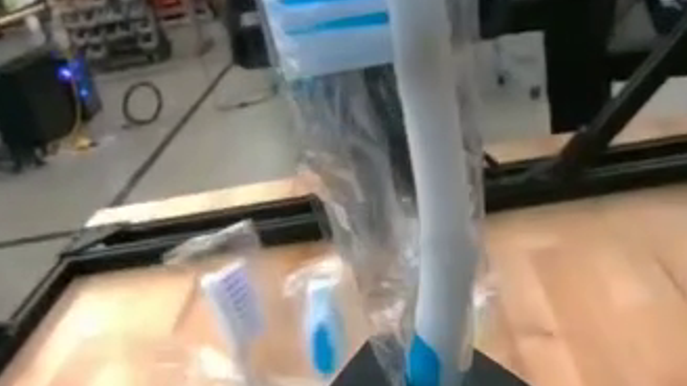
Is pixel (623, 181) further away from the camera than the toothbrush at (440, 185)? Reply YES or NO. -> YES.
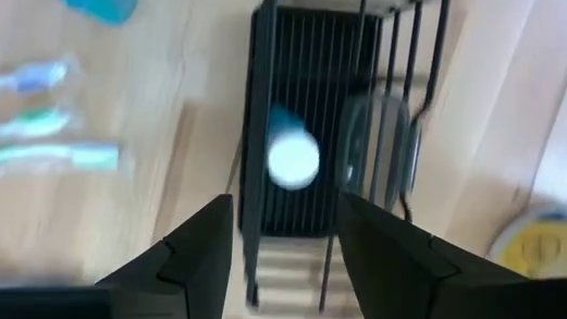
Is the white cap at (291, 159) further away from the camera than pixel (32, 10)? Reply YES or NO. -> NO.
